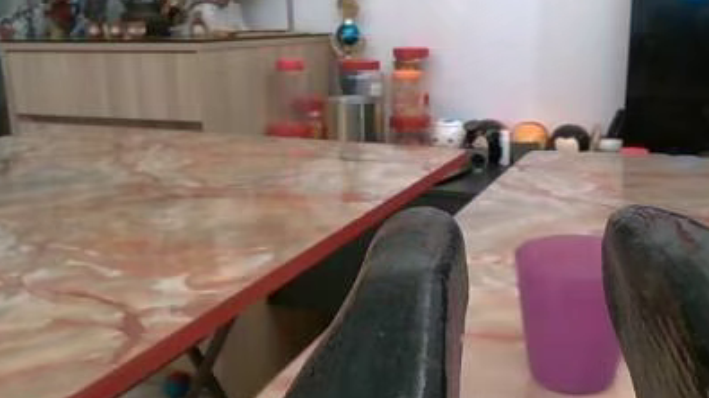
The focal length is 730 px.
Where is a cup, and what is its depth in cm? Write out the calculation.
Position in the image: (571, 341)
Edge pixels: (554, 237), (580, 393)
Size in the image = sqrt((580 - 554)^2 + (393 - 237)^2) = 158 px
True size: about 9.6 cm
Depth = focal length * true size / size in the image = 730 * 9.6 / 158 = 44.4 cm
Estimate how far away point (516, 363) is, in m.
0.475
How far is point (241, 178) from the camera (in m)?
1.008
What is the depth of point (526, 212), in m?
0.845
